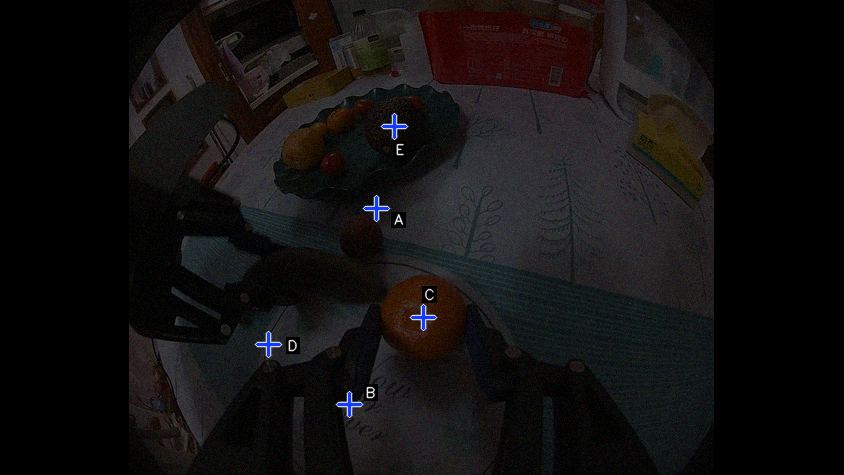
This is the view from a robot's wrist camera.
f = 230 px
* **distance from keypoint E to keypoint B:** 21.3 cm
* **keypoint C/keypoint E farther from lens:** keypoint E
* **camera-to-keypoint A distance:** 18.8 cm
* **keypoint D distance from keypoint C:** 14.5 cm
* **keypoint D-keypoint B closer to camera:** keypoint B
